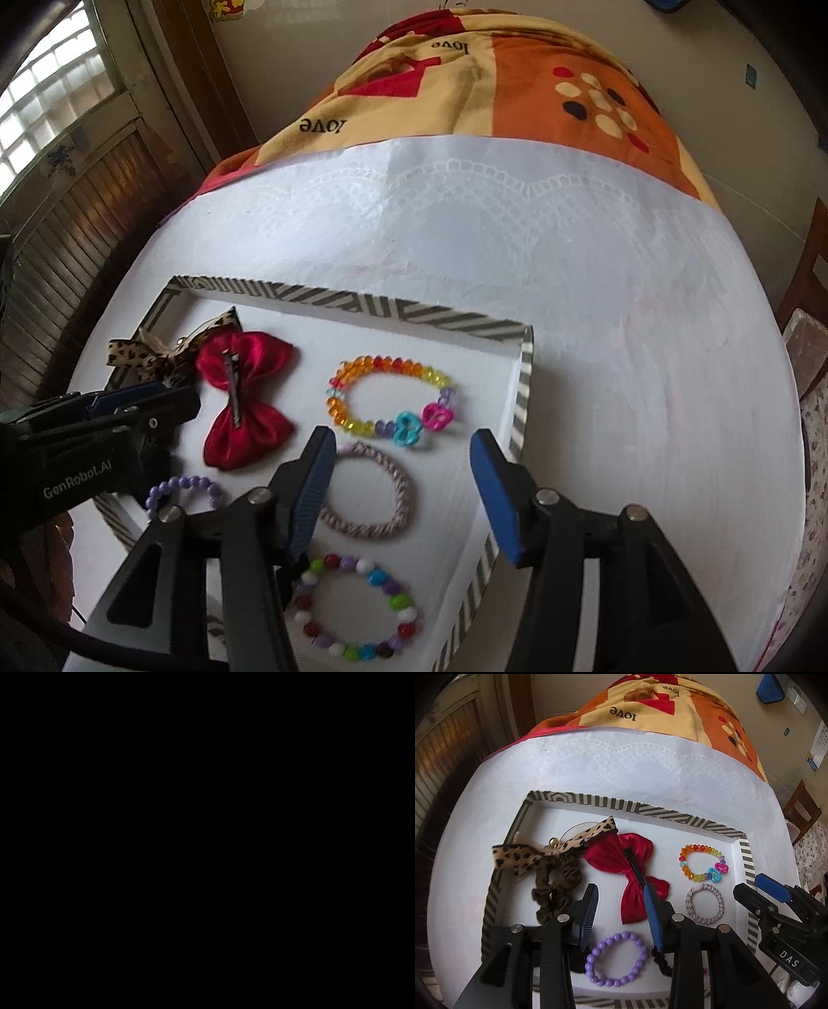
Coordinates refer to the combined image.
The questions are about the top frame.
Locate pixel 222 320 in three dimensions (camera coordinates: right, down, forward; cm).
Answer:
(-13.3, -2.4, 21.0)

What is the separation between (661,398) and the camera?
0.157m

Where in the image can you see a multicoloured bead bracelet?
(357, 605)

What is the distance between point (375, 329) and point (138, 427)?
0.159 m

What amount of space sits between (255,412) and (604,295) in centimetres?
25.1

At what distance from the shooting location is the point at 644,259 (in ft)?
0.589

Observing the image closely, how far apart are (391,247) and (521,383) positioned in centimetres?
13.2

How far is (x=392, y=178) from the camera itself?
228 millimetres

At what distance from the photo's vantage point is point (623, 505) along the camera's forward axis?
133 millimetres

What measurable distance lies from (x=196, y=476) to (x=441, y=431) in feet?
0.548

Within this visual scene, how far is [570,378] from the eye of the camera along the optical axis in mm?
179

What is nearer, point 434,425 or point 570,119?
point 434,425

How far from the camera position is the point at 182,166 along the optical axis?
0.453 meters

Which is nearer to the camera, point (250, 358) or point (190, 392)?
point (190, 392)

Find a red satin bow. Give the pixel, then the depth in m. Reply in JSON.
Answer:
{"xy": [248, 408], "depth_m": 0.188}

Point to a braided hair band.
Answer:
[373, 491]

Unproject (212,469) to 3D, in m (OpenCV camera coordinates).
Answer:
(-0.130, 0.081, 0.182)

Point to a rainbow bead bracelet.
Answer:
(394, 398)

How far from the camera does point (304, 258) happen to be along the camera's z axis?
239 mm

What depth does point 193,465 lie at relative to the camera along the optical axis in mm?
186

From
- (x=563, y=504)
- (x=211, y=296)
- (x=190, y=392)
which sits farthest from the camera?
(x=211, y=296)

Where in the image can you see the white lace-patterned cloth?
(621, 361)
